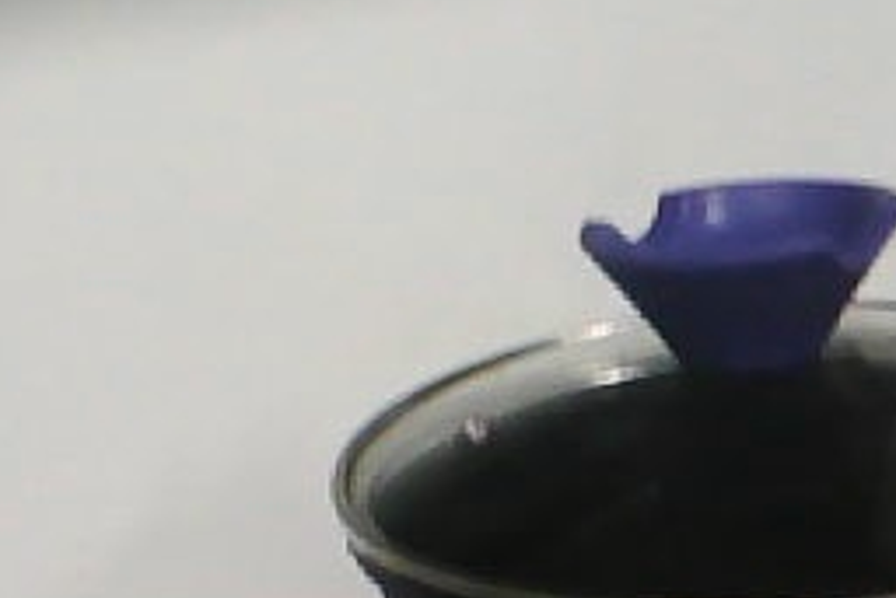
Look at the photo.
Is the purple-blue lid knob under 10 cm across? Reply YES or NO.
YES
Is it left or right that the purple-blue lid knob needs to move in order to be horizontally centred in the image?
left
